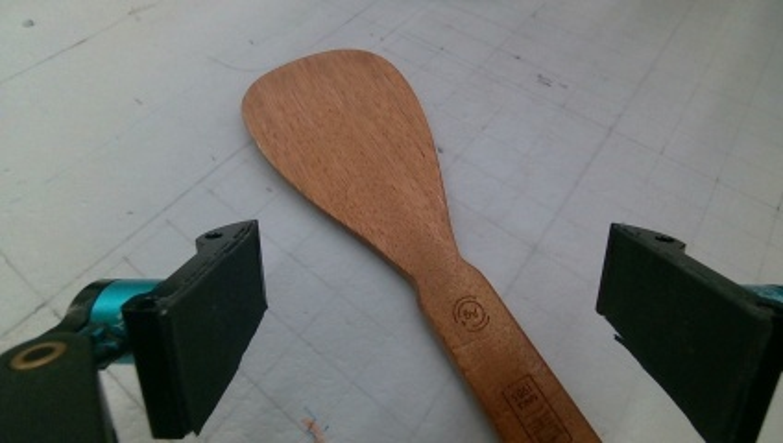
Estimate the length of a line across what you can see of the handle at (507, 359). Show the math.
Physical size: about 2.3 cm
Edge pixels: (471, 385), (530, 344)
Size in pixels = sqrt((530 - 471)^2 + (385 - 344)^2) = 72 px
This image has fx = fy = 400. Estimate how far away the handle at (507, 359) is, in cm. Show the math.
Depth = focal length * physical size / size in pixels = 400 * 2.3 / 72 = 12.8 cm
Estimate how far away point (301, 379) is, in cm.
12.8
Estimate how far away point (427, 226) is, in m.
0.15
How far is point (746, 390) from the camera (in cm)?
6.0
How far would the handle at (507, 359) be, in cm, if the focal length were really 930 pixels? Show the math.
Depth = focal length * physical size / size in pixels = 930 * 2.3 / 72 = 29.7 cm
